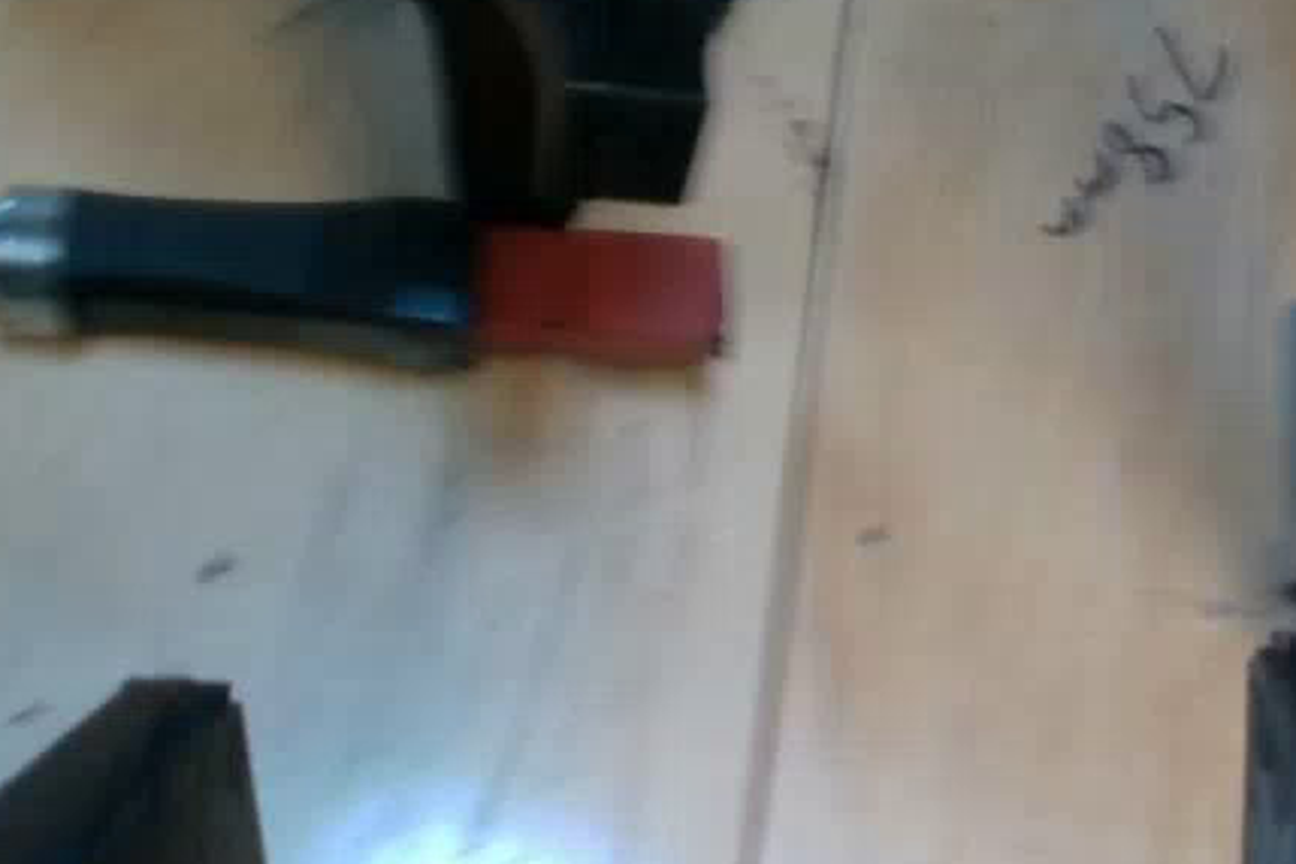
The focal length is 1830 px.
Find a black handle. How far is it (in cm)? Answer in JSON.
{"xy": [367, 279], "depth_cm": 33.0}
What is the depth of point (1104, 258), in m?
0.39
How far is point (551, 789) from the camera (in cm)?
31.8
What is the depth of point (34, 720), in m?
0.31
